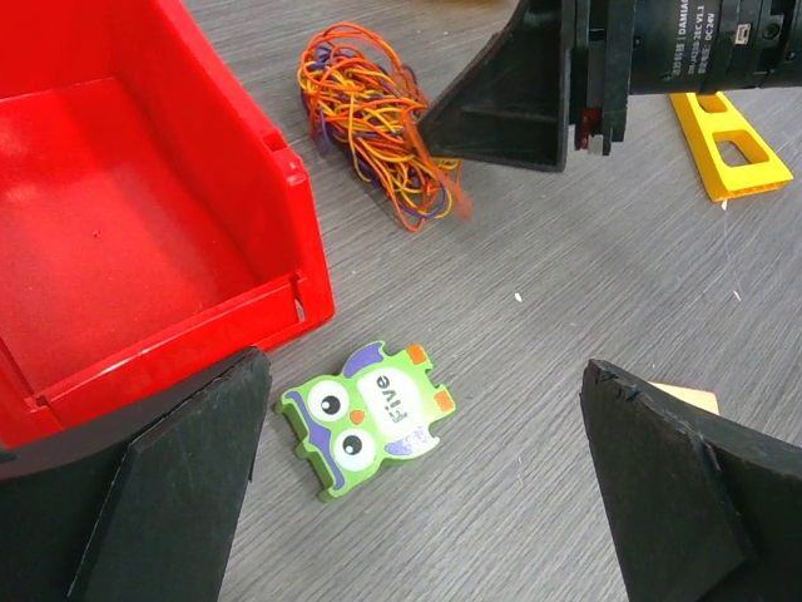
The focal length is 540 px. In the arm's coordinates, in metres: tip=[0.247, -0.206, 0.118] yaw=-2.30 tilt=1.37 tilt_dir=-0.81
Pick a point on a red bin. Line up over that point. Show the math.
Red bin: pixel (114, 257)
Spot straight below the gripper: (348, 442)
Offset right in the image: about -0.107 m
Offset up in the image: about 0.073 m
Image right, in the arm's axes = (cos(yaw), sin(yaw)) = (cos(-2.30), sin(-2.30)) = (-0.666, -0.746)
Image up, in the arm's axes = (-sin(yaw), cos(yaw)) = (0.746, -0.666)
Move = offset right * image right + offset up * image up = -0.107 * (-0.666, -0.746) + 0.073 * (0.746, -0.666) = (0.126, 0.031) m
New position = tip + move = (0.247, -0.206) + (0.126, 0.031) = (0.373, -0.175) m
Distance to move = sqrt(0.126^2 + 0.031^2) = 0.130 m
Lined up before moving (within 0.02 m)? 0.130 >= 0.02, so no
